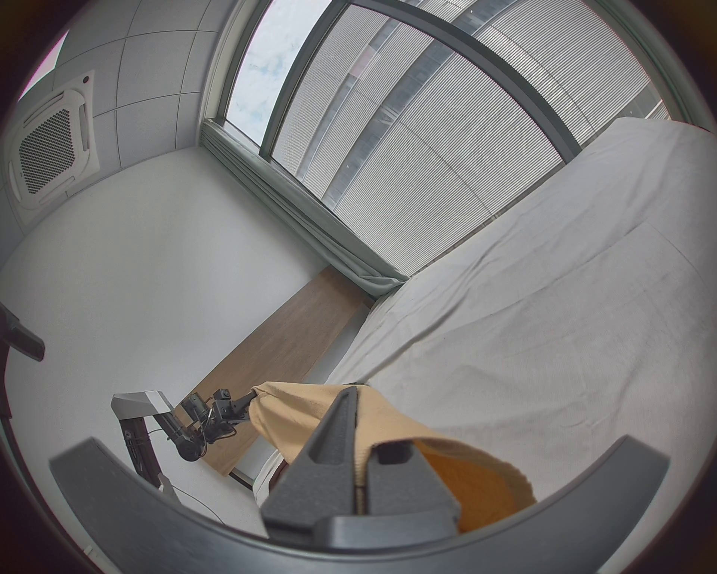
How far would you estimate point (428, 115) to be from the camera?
79.9 centimetres

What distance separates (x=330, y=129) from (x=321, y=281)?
3.543 ft

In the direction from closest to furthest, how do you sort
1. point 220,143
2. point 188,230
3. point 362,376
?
point 362,376, point 188,230, point 220,143

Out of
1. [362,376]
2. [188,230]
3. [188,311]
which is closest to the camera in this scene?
[362,376]

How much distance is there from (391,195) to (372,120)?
48.5 cm

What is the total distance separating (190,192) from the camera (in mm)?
1179

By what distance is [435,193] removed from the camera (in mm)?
1012

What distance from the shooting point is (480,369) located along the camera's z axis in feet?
1.11

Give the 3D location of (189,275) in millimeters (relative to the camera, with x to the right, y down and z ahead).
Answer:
(-1045, -67, 954)

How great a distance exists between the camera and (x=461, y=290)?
63.7 cm

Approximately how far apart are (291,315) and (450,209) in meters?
1.15

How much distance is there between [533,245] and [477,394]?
47.3 cm

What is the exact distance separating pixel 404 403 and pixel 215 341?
39.42 inches

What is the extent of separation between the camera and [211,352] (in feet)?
2.78

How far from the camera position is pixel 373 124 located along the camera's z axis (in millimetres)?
948

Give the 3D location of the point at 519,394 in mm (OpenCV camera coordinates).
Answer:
(259, 174, 229)

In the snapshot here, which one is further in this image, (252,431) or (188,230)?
(188,230)

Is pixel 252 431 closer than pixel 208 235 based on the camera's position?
Yes

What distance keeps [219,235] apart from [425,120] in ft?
4.99

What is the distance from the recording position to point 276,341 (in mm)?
1032

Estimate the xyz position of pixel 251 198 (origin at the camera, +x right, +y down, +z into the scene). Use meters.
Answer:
(-0.946, -0.781, 1.493)

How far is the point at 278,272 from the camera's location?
131.1 centimetres

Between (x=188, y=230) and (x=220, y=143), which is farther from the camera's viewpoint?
(x=220, y=143)
